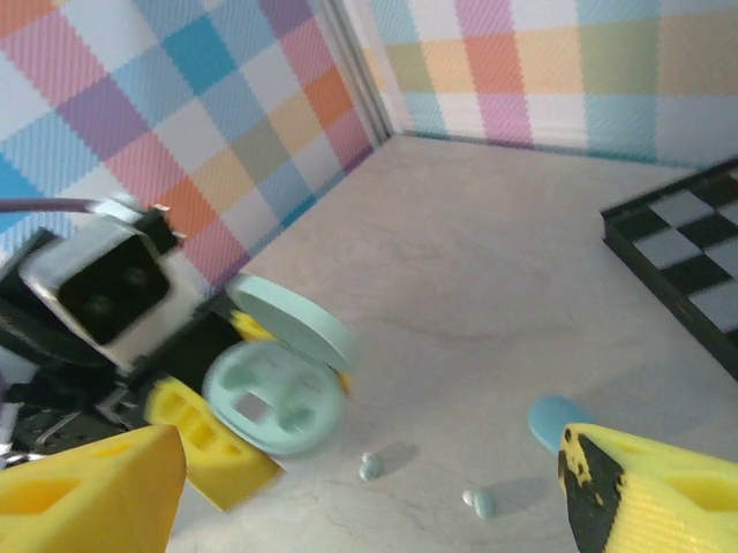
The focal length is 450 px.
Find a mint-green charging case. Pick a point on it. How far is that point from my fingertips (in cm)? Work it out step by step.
Where the fingertips would meet: at (370, 448), depth ≈ 9.3 cm
Mint-green charging case: at (275, 391), depth ≈ 17.0 cm
Forward = object depth − fingertip depth = 17.0 − 9.3 = 7.7 cm
Right of the fingertips ≈ -3.5 cm
Down from the fingertips ≈ 0.7 cm
Total distance = √(forward² + right² + down²) = √(7.7² + (-3.5)² + 0.7²) = 8.5 cm
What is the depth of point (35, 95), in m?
0.586
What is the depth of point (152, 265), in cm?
19.5
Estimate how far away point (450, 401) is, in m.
0.447
